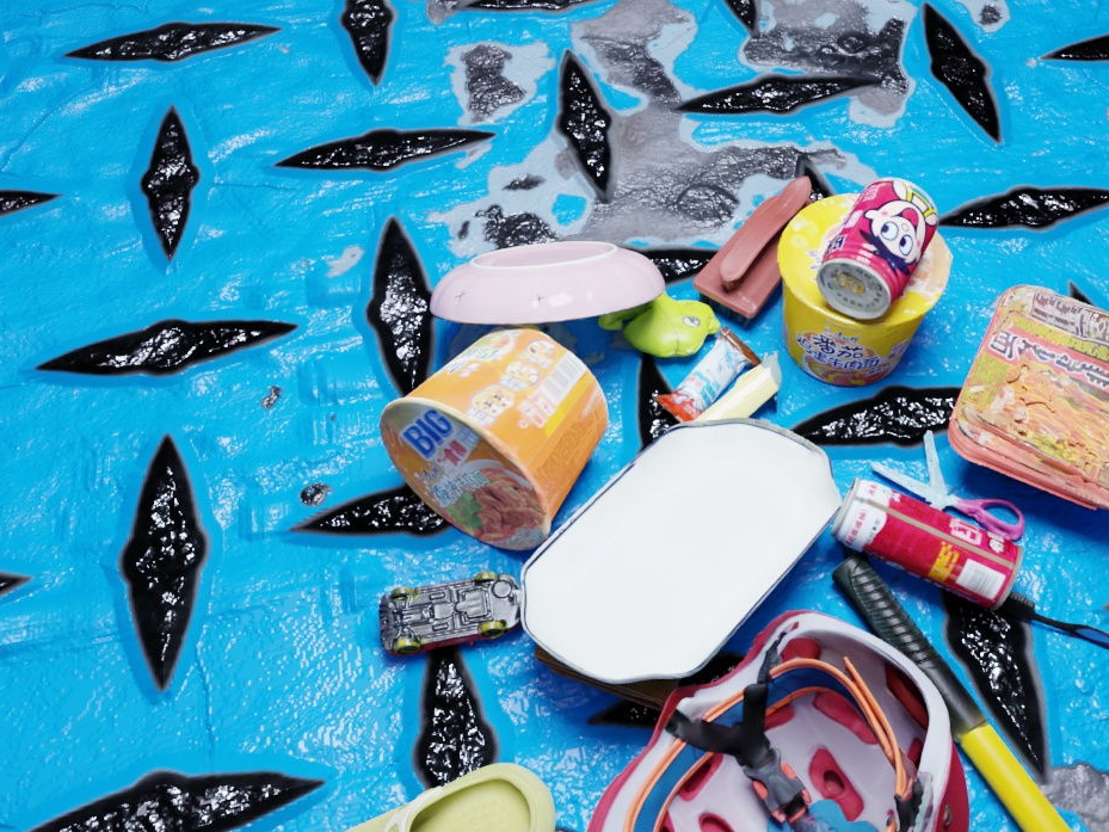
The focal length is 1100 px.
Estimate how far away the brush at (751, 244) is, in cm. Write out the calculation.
Edge pixels: (806, 176), (701, 294)
Real span across the line of sight ≈ 14.1 cm
Span in the image = √((806 - 701)² + (294 - 176)²) = 158 px
Depth = focal length · real span / span in the image = 1100 · 14.1 / 158 = 98.2 cm
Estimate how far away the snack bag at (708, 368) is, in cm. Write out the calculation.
Edge pixels: (743, 342), (673, 415)
Real span across the line of sight ≈ 8.5 cm
Span in the image = √((743 - 673)² + (415 - 342)²) = 101 px
Depth = focal length · real span / span in the image = 1100 · 8.5 / 101 = 92.6 cm
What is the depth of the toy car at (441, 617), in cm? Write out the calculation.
Edge pixels: (378, 625), (520, 601)
Real span across the line of sight ≈ 10.6 cm
Span in the image = √((520 - 378)² + (625 - 601)²) = 144 px
Depth = focal length · real span / span in the image = 1100 · 10.6 / 144 = 81.0 cm
